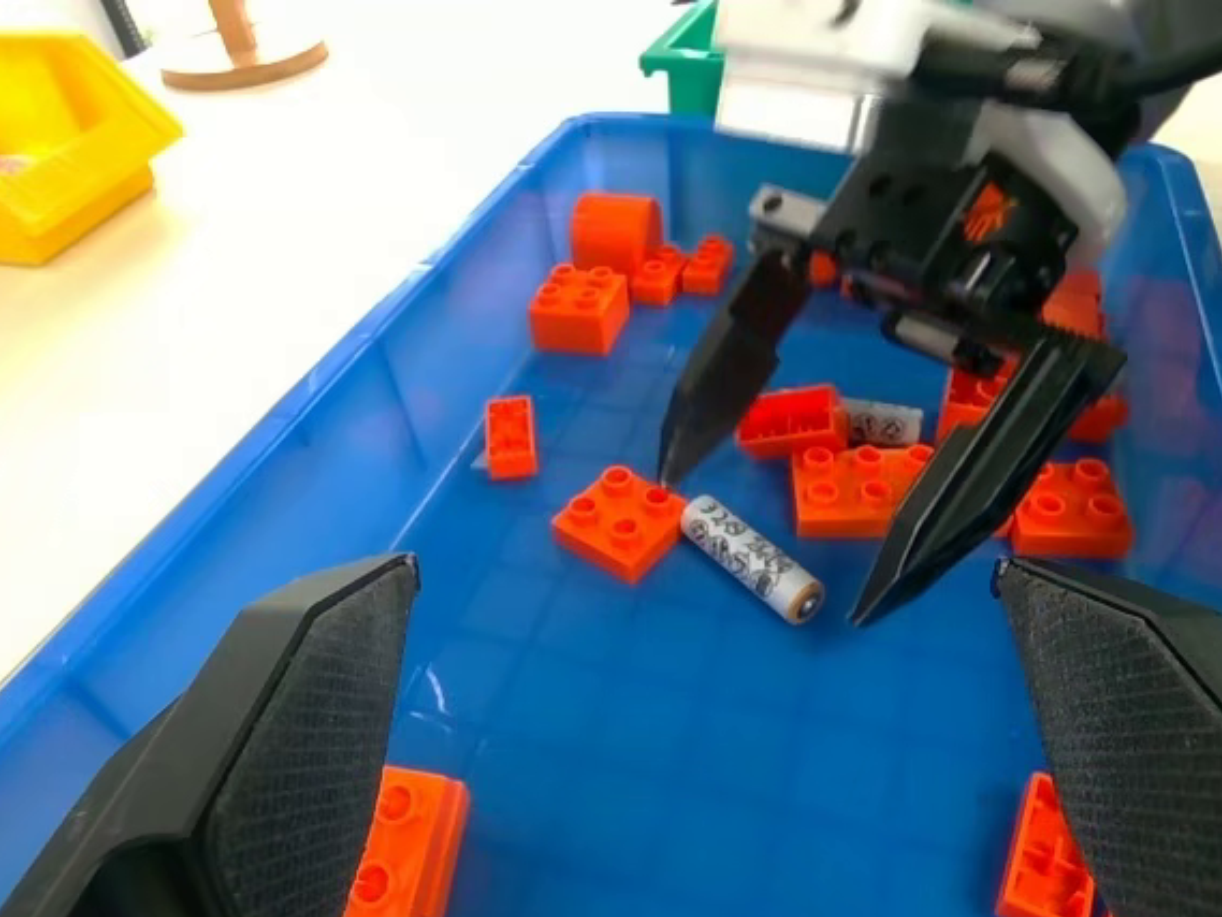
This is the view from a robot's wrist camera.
Query: Is the orange brick seen at (578, 310) small enough across to fit a 2.8 inches opening? Return JSON.
Result: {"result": true}
Query: What distance is the orange brick seen at (578, 310) from the camera at in inches? No need to be exact. Return JSON.
Result: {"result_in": 12}
